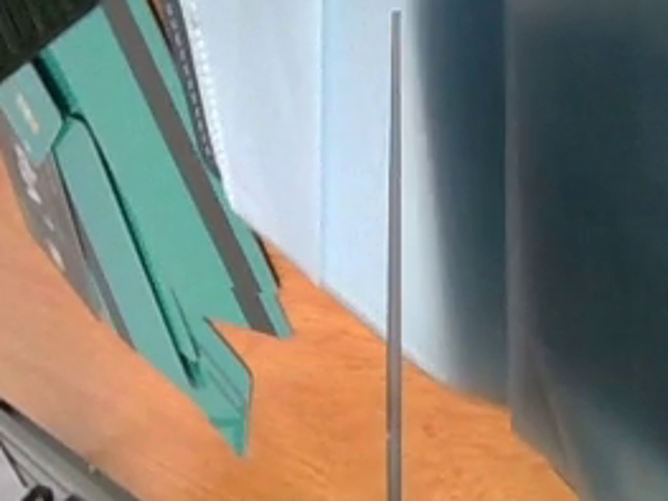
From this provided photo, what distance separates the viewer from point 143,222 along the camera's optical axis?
0.793 feet

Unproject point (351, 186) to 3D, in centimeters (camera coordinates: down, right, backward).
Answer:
(-0.8, 0.3, -13.3)

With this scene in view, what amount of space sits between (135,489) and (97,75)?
0.271 metres

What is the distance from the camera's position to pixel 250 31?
0.439 feet

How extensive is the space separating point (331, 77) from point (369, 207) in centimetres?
1.8

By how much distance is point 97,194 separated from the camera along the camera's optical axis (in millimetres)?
260

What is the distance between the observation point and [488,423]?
0.519 ft

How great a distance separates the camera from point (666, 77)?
0.074 m

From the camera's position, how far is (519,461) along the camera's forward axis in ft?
0.512

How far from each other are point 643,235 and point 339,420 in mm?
135

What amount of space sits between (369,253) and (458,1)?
0.049m

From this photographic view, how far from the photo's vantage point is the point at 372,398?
190 mm

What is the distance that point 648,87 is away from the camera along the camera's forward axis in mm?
76

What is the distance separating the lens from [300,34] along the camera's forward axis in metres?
0.123

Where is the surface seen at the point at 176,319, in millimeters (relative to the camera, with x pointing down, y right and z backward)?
(18, -41, -263)

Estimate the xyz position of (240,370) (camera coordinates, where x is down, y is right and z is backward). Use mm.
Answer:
(29, -22, -243)

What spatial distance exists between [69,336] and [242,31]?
276mm
